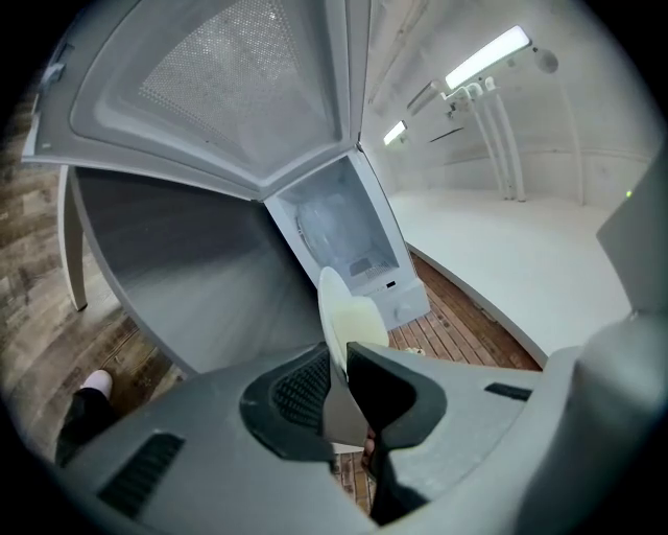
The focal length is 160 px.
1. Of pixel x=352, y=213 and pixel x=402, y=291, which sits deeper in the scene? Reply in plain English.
It would be pixel x=352, y=213.
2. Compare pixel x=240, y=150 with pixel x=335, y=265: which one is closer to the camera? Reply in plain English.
Pixel x=240, y=150 sits closer.
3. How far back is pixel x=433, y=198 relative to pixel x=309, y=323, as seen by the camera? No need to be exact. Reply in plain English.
217 cm behind.
